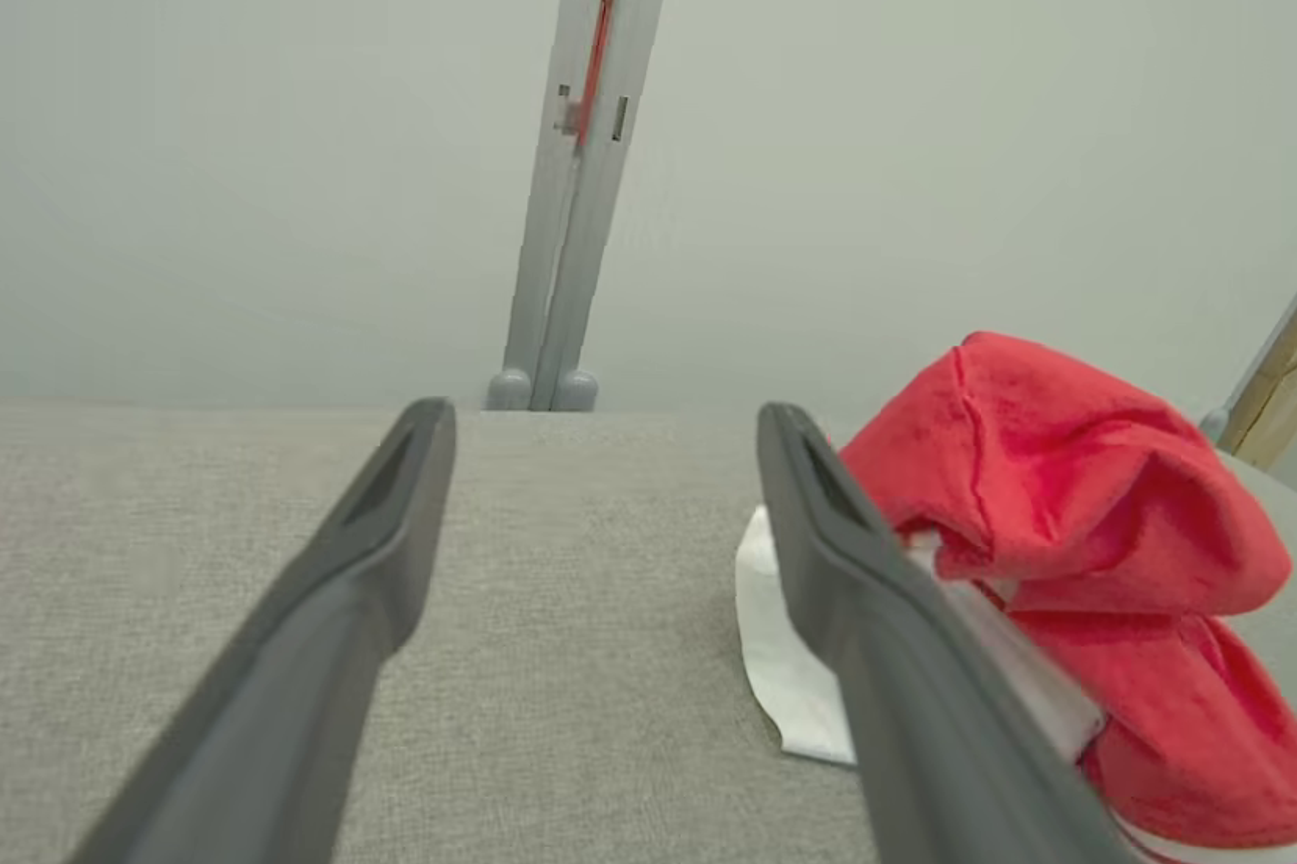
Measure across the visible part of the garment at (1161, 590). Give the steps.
Physical size: about 7.4 cm
Edges: (1061, 667), (1264, 513)
Size in the image = sqrt((1264 - 1061)^2 + (667 - 513)^2) = 255 px
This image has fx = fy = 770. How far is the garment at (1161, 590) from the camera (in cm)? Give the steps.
Distance = focal length * physical size / size in the image = 770 * 7.4 / 255 = 22.3 cm
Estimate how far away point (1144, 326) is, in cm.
92.4
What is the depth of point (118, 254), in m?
0.592
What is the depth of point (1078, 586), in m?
0.233
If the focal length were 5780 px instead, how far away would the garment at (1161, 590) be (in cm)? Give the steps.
Distance = focal length * physical size / size in the image = 5780 * 7.4 / 255 = 167.7 cm
